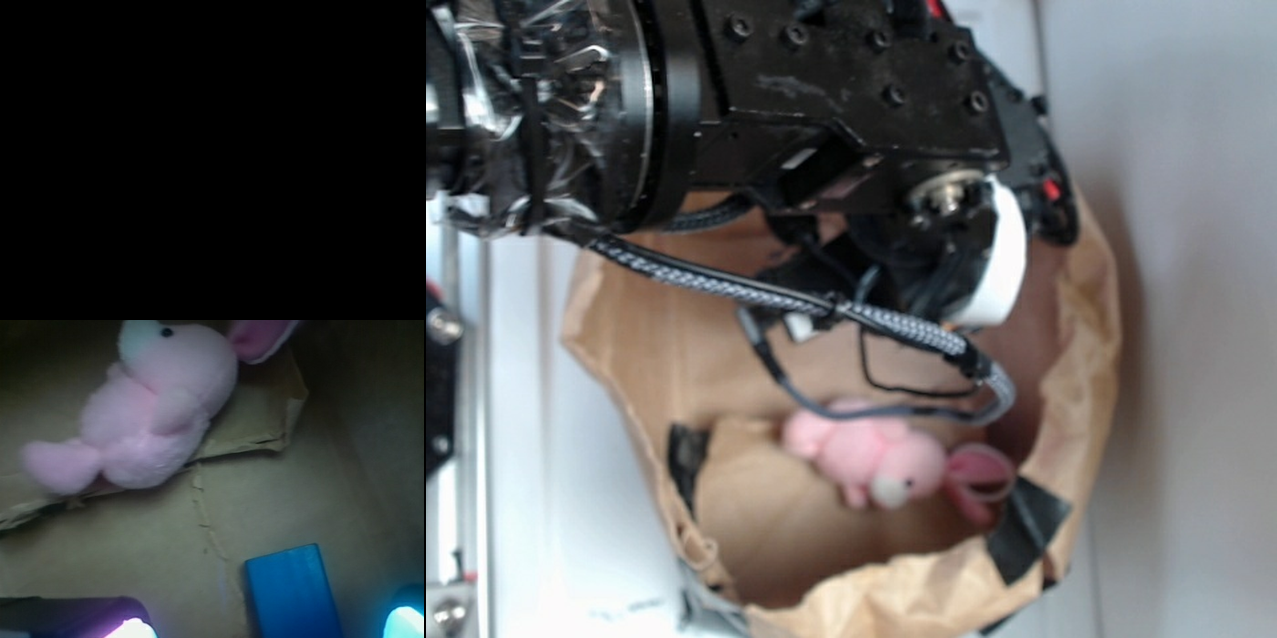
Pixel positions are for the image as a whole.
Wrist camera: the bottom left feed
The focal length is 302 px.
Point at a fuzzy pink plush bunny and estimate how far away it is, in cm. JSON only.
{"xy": [152, 406], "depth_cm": 9.7}
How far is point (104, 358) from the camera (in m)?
0.133
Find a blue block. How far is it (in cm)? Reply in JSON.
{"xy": [300, 630], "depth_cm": 11.6}
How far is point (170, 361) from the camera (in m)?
0.097
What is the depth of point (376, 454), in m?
0.125
